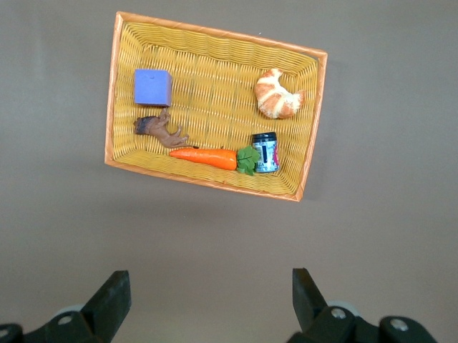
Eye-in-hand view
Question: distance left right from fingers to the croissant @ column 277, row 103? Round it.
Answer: Right by 0.10 m

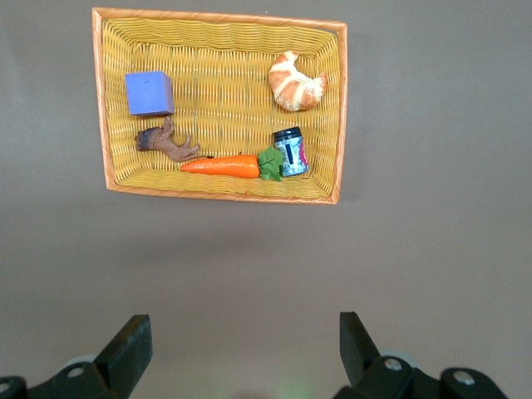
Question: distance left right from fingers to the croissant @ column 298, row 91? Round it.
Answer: Right by 0.06 m

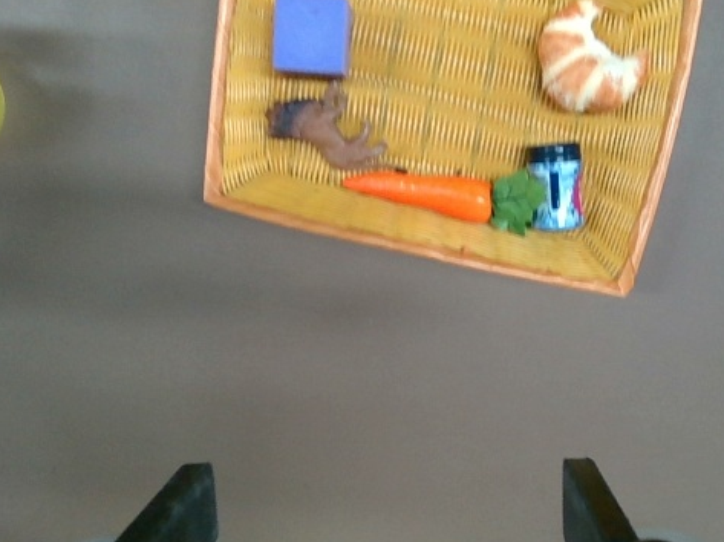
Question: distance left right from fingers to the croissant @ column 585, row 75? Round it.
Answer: Right by 0.15 m

